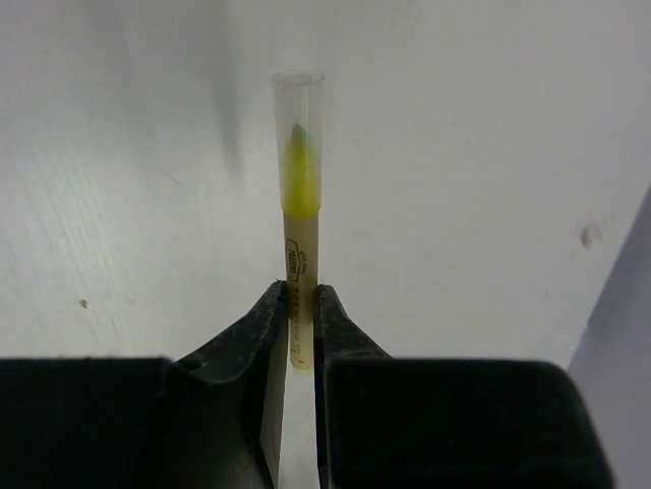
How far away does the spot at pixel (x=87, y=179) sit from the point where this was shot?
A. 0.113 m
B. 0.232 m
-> B.
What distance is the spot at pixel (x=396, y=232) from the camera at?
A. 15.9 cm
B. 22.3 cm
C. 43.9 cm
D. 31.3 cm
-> D.
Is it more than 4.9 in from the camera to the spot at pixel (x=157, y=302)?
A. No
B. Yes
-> B.
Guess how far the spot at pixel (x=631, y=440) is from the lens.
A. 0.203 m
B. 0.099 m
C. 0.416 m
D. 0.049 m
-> C.
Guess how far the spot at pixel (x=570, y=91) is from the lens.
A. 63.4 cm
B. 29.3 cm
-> B.
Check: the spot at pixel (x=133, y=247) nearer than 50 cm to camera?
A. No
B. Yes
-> B.
